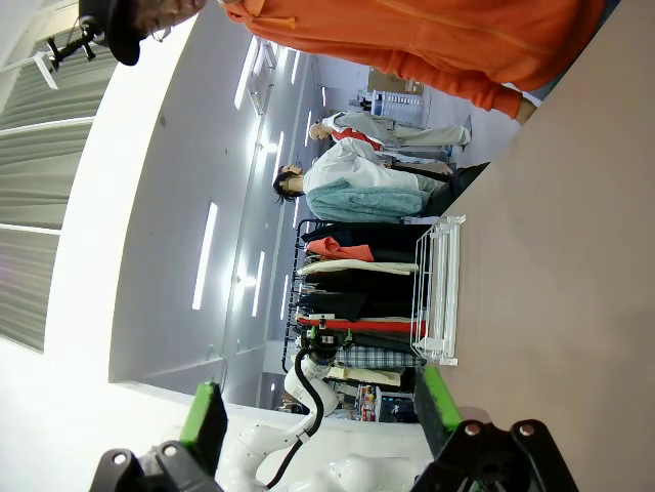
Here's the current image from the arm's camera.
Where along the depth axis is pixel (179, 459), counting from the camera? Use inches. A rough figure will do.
3 inches
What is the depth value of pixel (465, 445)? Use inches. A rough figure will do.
3 inches
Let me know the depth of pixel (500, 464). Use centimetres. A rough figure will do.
8 centimetres
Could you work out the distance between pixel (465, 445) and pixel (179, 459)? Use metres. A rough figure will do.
0.08 metres
